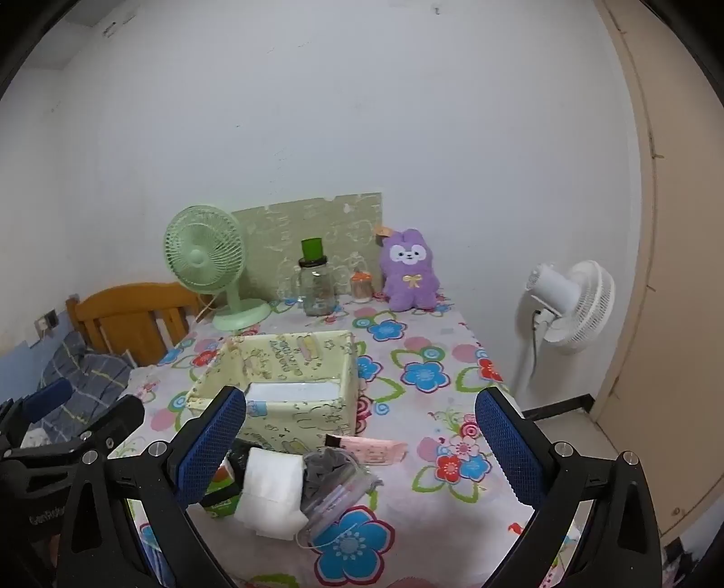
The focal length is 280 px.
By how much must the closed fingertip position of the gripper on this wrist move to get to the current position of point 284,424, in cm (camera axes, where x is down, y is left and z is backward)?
(8.7, 8.3, -14.9)

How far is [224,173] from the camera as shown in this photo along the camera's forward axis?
2.204 feet

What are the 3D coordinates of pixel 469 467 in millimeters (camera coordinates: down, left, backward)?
(183, -128, -269)

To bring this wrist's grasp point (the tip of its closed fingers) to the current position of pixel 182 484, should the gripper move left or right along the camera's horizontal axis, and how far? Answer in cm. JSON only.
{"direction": "left", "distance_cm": 5.1}

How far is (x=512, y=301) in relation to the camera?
824 mm

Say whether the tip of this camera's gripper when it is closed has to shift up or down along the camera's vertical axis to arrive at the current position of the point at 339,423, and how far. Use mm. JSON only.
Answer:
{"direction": "down", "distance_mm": 82}

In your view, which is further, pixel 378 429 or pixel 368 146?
pixel 368 146

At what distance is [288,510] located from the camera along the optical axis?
0.651ft

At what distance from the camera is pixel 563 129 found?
1.905 feet

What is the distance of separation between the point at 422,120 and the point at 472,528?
2.782 ft

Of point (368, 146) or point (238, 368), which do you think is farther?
point (368, 146)

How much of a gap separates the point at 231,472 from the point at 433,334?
451mm

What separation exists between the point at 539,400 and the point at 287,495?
1.20m

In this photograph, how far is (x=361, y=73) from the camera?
1.838 feet

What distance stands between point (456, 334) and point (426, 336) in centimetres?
6.4

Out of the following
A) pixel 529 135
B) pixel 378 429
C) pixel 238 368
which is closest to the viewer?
pixel 378 429

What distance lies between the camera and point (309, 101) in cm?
59.6

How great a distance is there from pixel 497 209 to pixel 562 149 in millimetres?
354

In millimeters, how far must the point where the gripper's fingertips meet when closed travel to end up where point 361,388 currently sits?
309

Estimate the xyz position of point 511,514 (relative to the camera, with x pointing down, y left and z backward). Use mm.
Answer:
(212, -157, -198)

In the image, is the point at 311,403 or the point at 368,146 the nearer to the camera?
the point at 311,403

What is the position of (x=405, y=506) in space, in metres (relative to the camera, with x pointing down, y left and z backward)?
(0.206, -0.048, -0.236)

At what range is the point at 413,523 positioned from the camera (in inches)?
8.49

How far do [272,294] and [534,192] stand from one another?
87.7 cm

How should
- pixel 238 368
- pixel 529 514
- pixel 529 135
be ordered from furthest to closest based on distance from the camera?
pixel 529 135, pixel 238 368, pixel 529 514

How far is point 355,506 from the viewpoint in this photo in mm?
242

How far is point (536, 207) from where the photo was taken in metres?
0.70
